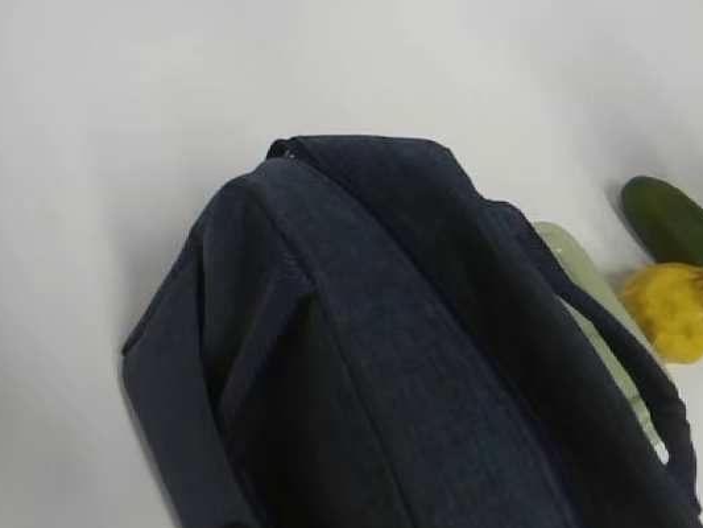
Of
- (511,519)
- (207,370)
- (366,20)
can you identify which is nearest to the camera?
(511,519)

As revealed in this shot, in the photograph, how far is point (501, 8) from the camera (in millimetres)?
559

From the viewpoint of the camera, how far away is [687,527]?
0.187 metres

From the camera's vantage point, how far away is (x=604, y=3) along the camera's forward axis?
0.603m

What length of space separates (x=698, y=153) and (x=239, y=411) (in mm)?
487

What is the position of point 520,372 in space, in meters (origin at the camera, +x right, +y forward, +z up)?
(0.053, 0.202, -0.034)

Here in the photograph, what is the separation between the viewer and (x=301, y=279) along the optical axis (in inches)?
7.41

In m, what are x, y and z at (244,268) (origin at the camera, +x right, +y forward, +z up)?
(-0.035, 0.212, -0.001)

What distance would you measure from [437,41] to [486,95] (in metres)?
0.060

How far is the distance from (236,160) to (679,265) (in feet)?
0.925

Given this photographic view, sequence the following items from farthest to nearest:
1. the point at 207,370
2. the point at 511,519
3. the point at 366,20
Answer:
the point at 366,20 > the point at 207,370 > the point at 511,519

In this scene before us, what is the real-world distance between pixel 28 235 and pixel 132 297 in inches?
2.59

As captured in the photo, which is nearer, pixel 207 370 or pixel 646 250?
pixel 207 370

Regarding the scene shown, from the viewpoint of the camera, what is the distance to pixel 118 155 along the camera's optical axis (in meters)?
0.400

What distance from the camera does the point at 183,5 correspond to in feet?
1.515

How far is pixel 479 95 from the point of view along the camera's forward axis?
50.6cm

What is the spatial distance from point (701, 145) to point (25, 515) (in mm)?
557

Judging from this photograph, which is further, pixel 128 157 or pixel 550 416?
pixel 128 157

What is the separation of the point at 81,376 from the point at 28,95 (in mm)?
179

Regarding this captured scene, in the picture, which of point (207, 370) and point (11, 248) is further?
point (11, 248)

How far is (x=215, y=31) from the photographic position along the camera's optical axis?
46.0 centimetres

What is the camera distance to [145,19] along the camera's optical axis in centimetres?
44.8

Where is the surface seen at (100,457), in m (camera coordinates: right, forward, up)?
(-0.123, 0.329, -0.095)
